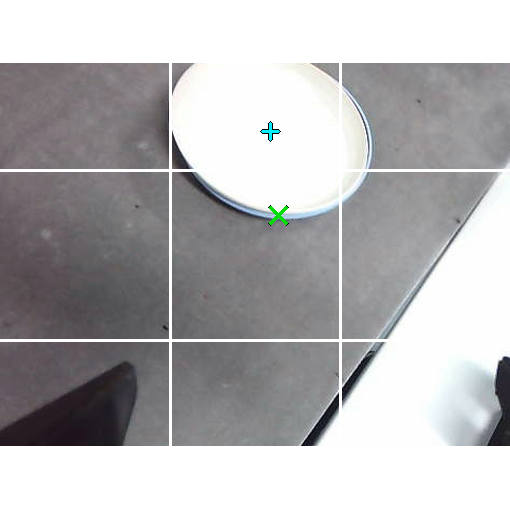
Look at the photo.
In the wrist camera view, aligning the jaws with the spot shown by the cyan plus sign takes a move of 52 mm to the left and 14 mm up.
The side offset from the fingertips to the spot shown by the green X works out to 40 mm to the left.
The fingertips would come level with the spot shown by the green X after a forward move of 353 mm.
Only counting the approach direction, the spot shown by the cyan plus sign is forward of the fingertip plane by 430 mm.
